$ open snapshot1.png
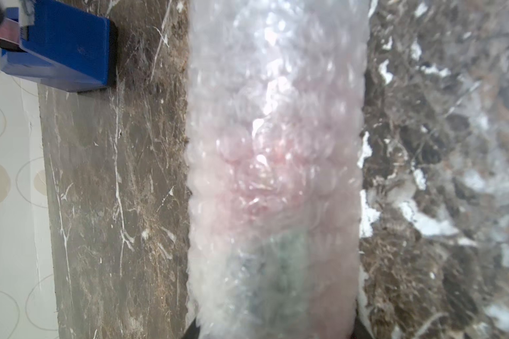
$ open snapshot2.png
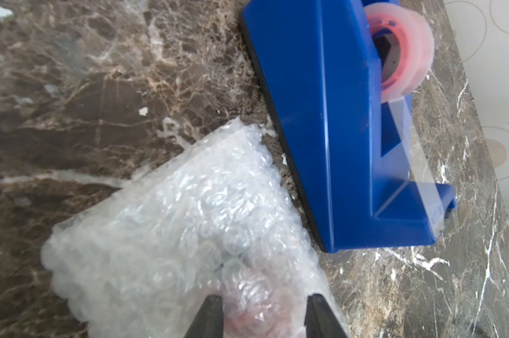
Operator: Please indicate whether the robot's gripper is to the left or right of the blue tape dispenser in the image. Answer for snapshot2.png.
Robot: Left.
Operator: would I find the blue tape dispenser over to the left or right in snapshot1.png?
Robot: Left.
